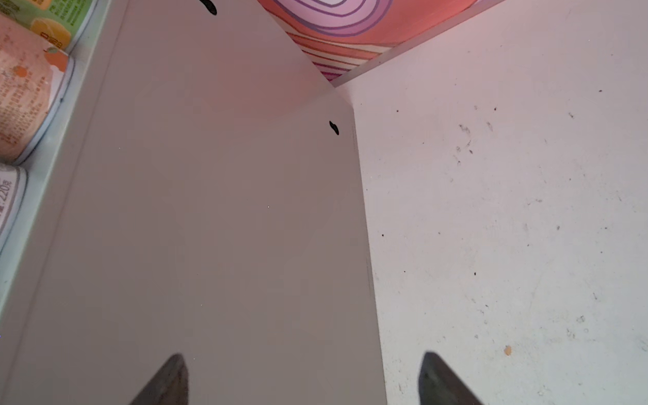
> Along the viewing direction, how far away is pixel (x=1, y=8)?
Looks like 19.2 cm.
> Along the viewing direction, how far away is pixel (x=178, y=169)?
Looks like 22.2 cm.
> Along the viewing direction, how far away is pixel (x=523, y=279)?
Looks like 35.1 cm.
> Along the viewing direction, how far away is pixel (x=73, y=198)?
Looks like 16.3 cm.
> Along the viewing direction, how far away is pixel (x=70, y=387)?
Looks like 14.7 cm.
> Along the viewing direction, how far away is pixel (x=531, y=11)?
Looks like 43.1 cm.
